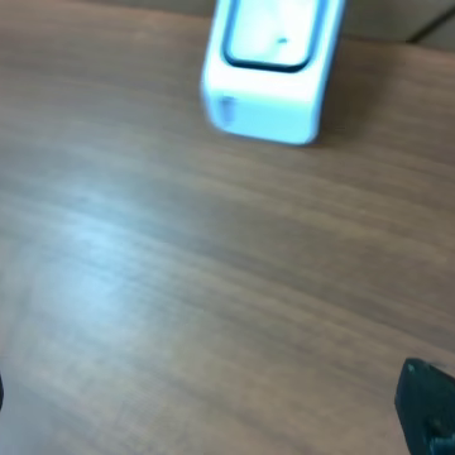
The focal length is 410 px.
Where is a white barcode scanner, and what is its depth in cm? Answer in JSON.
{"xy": [272, 36], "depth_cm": 29.9}
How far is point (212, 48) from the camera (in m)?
0.316
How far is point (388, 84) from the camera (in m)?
0.343
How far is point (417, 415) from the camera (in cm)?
8.6
